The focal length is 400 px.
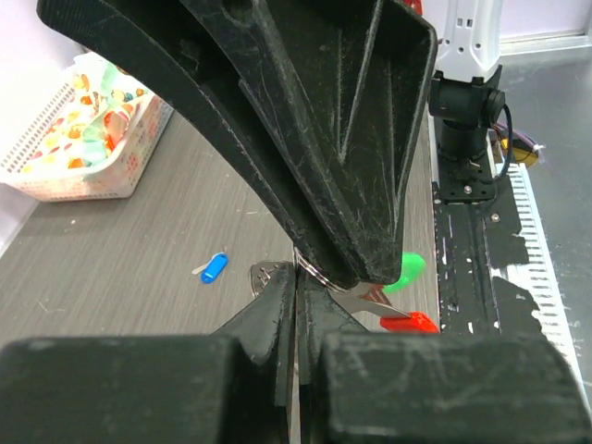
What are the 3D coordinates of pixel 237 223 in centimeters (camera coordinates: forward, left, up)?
(60.9, 8.9, -0.2)

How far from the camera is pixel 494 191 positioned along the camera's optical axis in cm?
53.4

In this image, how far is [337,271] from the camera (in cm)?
12.0

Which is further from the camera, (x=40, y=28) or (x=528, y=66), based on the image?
(x=40, y=28)

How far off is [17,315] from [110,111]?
13.12 inches

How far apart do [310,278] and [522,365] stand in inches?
3.60

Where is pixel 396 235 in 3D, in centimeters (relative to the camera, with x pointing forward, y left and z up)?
(11.4, -2.9, -0.4)

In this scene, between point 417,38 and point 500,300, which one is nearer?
point 417,38

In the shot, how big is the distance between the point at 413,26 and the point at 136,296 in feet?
1.77

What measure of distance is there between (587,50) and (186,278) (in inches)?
30.45

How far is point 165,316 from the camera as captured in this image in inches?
20.92

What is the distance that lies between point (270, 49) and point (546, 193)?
0.54 metres

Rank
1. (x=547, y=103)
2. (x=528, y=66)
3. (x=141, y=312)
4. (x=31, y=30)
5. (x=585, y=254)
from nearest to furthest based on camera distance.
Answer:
(x=585, y=254) → (x=141, y=312) → (x=547, y=103) → (x=528, y=66) → (x=31, y=30)

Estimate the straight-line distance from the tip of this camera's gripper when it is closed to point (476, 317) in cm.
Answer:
36.3

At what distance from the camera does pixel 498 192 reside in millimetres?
537

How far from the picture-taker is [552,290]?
0.44 m

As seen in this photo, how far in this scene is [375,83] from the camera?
0.12 meters

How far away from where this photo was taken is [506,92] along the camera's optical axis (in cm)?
66.0

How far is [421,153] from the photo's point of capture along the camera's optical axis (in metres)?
0.62

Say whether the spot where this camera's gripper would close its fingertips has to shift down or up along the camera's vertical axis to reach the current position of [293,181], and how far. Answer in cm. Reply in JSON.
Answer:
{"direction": "up", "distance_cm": 3.0}

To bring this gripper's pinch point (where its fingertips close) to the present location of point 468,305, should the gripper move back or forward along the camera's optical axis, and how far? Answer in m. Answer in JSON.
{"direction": "forward", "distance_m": 0.301}

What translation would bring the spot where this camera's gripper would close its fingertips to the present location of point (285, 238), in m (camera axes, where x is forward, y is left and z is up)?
(0.421, 0.015, -0.004)

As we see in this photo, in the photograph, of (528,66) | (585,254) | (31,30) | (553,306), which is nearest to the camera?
(553,306)

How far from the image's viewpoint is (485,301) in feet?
1.47

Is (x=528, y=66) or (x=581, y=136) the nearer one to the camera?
(x=581, y=136)

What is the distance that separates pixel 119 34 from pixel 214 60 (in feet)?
0.08

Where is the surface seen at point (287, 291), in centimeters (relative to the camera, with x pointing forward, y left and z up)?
(11.2, 0.2, -2.0)
